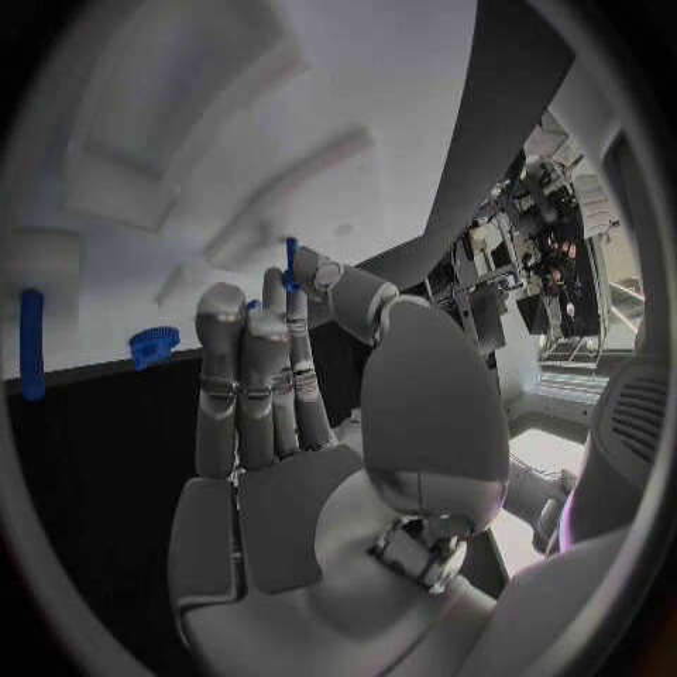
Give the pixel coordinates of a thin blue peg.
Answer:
(291,264)

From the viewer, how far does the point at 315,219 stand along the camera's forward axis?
0.114 metres

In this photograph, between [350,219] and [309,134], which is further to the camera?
[350,219]

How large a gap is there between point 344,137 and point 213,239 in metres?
0.084

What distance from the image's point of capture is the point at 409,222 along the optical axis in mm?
169

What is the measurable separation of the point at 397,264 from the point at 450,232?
0.331 ft

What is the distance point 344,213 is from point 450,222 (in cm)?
16.8

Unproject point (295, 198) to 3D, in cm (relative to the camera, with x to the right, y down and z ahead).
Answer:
(-2.0, -5.9, 8.9)

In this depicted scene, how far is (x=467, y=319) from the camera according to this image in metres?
1.047

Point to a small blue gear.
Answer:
(153, 344)

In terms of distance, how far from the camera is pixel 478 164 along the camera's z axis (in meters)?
0.100

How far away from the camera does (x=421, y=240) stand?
0.756ft

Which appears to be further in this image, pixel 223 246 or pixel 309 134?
pixel 223 246

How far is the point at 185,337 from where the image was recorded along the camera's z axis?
22.8cm

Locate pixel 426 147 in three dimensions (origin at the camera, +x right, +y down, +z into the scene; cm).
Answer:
(5.4, -8.8, 8.1)

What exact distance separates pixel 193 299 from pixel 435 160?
0.210m

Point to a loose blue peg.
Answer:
[33, 344]

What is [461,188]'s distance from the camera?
0.130 metres

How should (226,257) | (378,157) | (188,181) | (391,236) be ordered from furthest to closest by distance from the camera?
1. (391,236)
2. (226,257)
3. (378,157)
4. (188,181)

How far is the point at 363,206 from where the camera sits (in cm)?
12.0
